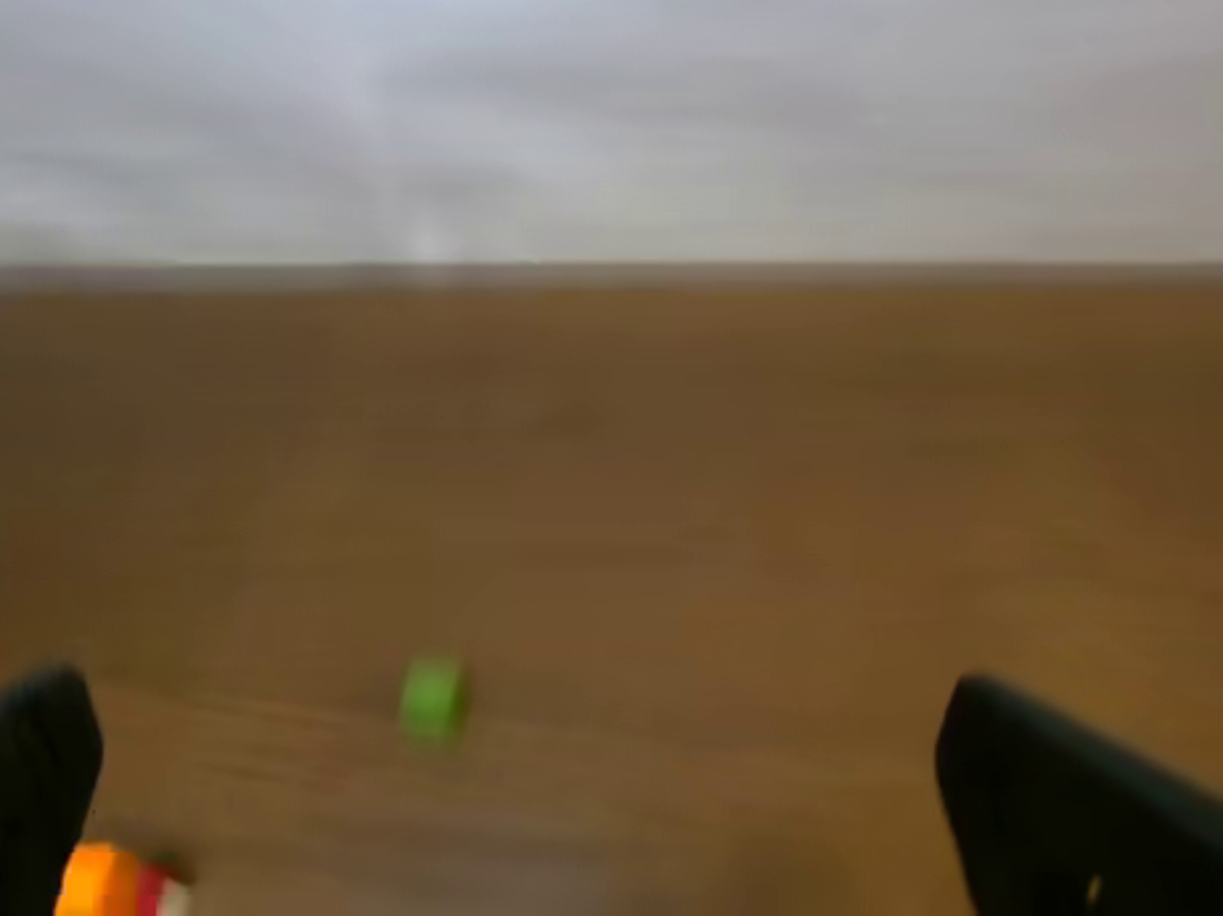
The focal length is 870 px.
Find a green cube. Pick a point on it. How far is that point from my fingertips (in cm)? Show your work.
Where the fingertips would meet: at (514, 715), depth ≈ 9.9 cm
Green cube: at (432, 697), depth ≈ 46.3 cm
Forward = object depth − fingertip depth = 46.3 − 9.9 = 36.4 cm
Right of the fingertips ≈ -4.3 cm
Down from the fingertips ≈ 10.2 cm
Total distance = √(forward² + right² + down²) = √(36.4² + (-4.3)² + 10.2²) = 38.0 cm
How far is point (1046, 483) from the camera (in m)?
0.517
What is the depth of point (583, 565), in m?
0.520
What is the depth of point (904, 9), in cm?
52.1
